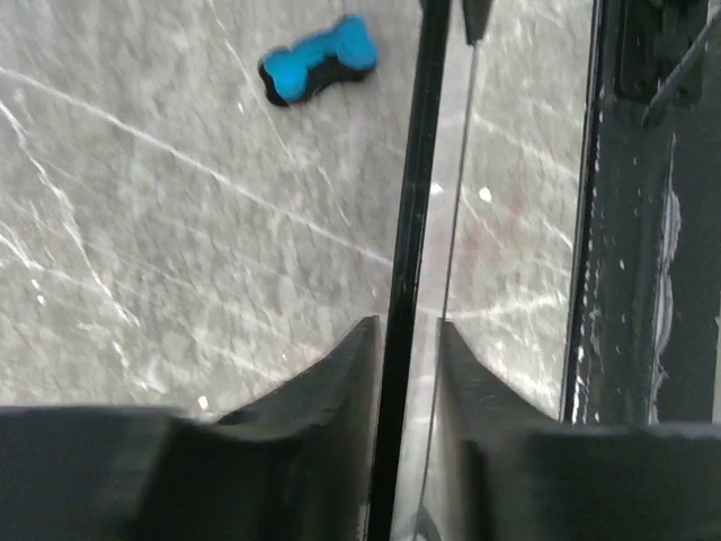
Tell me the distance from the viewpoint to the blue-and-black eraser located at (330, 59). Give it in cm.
32.1 centimeters, roughly.
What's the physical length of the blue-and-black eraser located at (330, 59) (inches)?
Maybe 3.1 inches.
